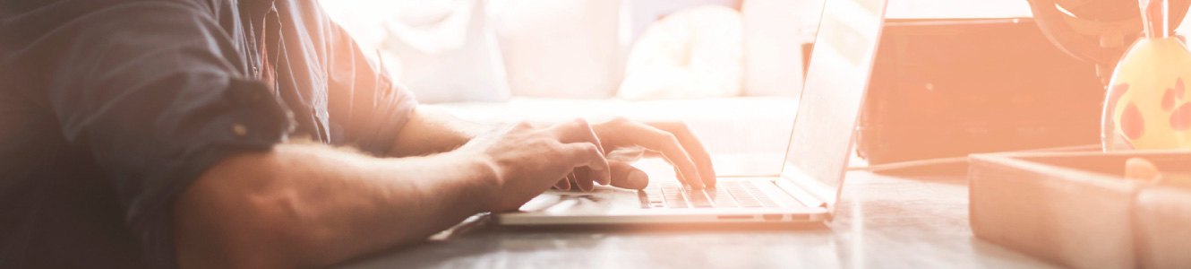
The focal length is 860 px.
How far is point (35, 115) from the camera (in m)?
0.465
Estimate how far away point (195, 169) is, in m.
0.394
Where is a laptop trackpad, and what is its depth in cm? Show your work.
Pixel: (577, 201)
Opposite edges: (522, 204), (638, 200)
Apparent size = √((638 - 522)² + (204 - 200)²) = 116 px
True size ≈ 7.8 cm
Depth = focal length × true size / apparent size = 860 × 7.8 / 116 = 57.8 cm
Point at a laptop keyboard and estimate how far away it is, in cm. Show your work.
Pixel: (706, 195)
Opposite edges: (638, 193), (776, 203)
Apparent size = √((776 - 638)² + (203 - 193)²) = 138 px
True size ≈ 9.8 cm
Depth = focal length × true size / apparent size = 860 × 9.8 / 138 = 61.1 cm
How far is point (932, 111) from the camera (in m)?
0.831
